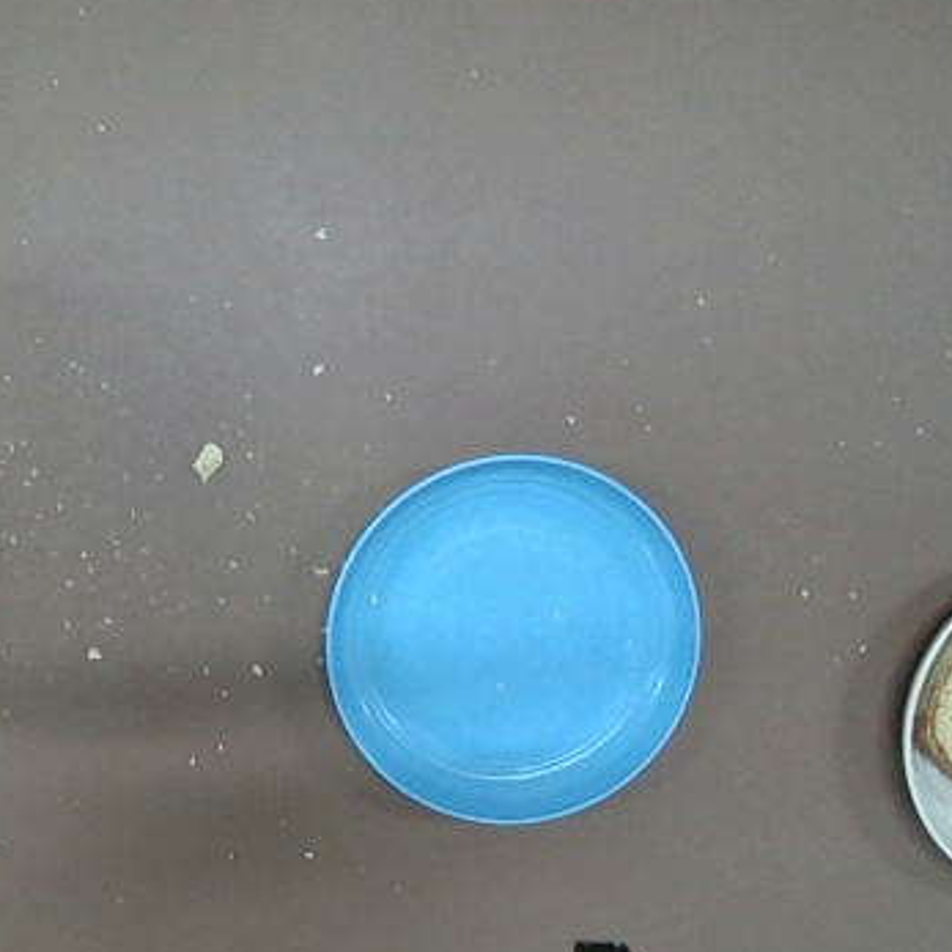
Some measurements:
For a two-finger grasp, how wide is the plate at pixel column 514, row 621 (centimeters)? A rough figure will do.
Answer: 20 cm
